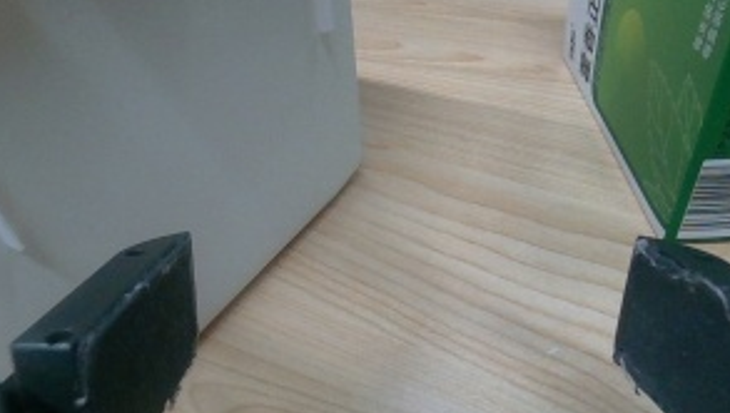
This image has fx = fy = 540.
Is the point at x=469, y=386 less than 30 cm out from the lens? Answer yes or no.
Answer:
Yes.
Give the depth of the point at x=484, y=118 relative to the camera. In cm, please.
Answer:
25 cm.
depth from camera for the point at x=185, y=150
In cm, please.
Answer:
14 cm.
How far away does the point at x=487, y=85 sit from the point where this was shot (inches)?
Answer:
11 in.
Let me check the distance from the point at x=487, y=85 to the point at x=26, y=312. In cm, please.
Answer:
22 cm.
